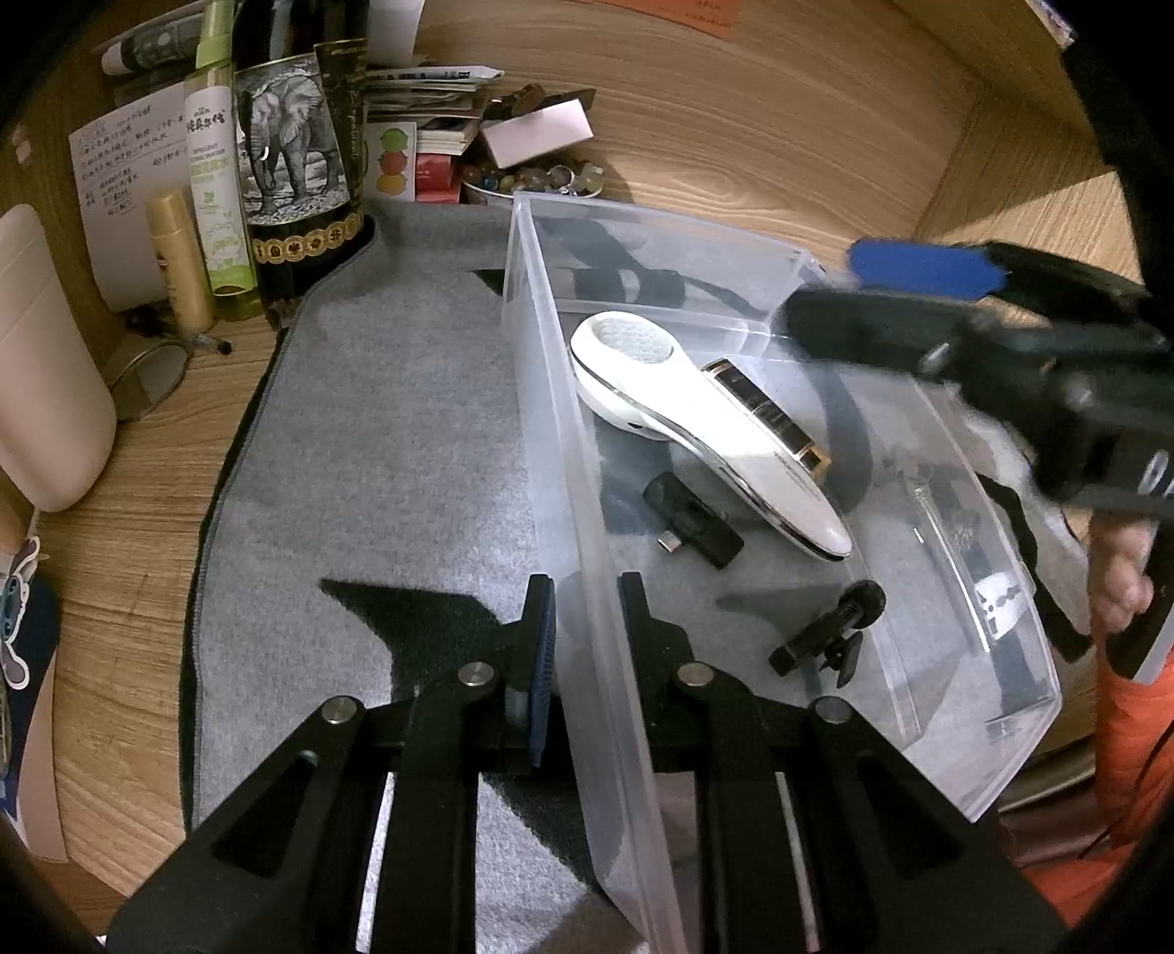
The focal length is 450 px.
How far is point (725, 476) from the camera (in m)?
0.172
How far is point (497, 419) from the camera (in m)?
0.189
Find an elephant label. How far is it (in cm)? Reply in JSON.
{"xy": [293, 161], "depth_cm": 13.4}
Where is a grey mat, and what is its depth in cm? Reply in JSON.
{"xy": [382, 456], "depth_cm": 16.7}
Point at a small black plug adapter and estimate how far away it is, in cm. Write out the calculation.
Location: (694, 521)
Opposite edges: (644, 488), (727, 565)
Apparent size = √((727 − 644)² + (565 − 488)²) = 113 px
True size ≈ 4.4 cm
Distance from the camera = focal length × true size / apparent size = 450 × 4.4 / 113 = 17.5 cm
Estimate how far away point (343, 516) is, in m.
0.148
